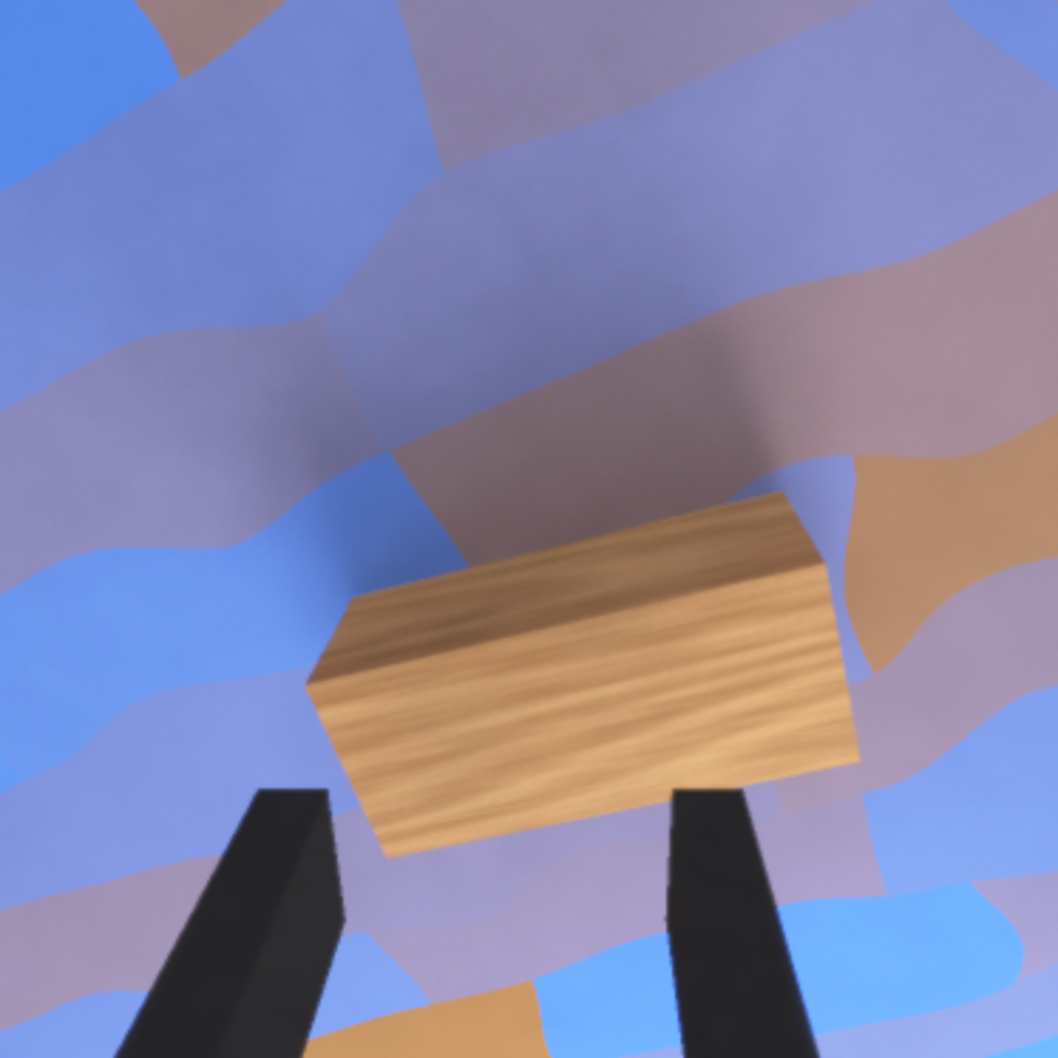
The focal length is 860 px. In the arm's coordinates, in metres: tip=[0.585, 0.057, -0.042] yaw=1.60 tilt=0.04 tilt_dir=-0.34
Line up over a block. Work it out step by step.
Block: at (588, 679)
Where the gripper would land: (516, 746)
Offset right in the picture ≈ 0.011 m
Offset up in the picture ≈ 0.014 m
Picture right, in the arm's axes = (cos(yaw), sin(yaw)) = (cos(1.60), sin(1.60)) = (-0.029, 1.000)
Picture up, in the arm's axes = (-sin(yaw), cos(yaw)) = (-1.000, -0.029)
Move = offset right × picture right + offset up × picture up = 0.011 × (-0.029, 1.000) + 0.014 × (-1.000, -0.029) = (-0.014, 0.011) m
New position = tip + move = (0.585, 0.057) + (-0.014, 0.011) = (0.571, 0.068) m
Length of the move = √((-0.014)² + 0.011²) = 0.018 m
Lined up already (within 0.02 m)? 0.018 < 0.02, so yes
